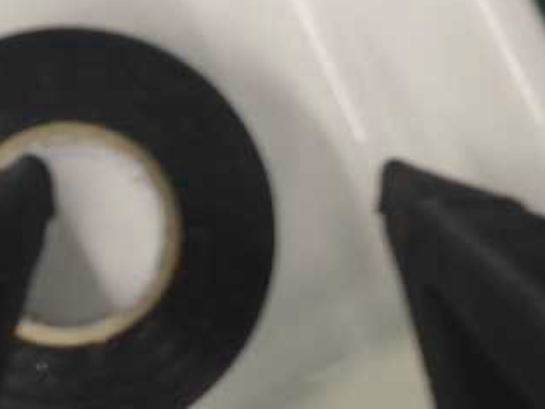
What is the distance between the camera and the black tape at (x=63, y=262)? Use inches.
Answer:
The black tape at (x=63, y=262) sits about 8.0 inches away.
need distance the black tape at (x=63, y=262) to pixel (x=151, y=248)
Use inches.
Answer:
The distance is about 0.6 inches.
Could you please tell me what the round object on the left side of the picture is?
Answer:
A roll of tape
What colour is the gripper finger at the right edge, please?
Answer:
Black
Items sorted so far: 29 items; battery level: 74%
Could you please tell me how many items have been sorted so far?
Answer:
29 items
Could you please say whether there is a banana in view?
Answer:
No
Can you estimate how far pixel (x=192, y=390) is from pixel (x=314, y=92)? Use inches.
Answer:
Close to 2.4 inches.
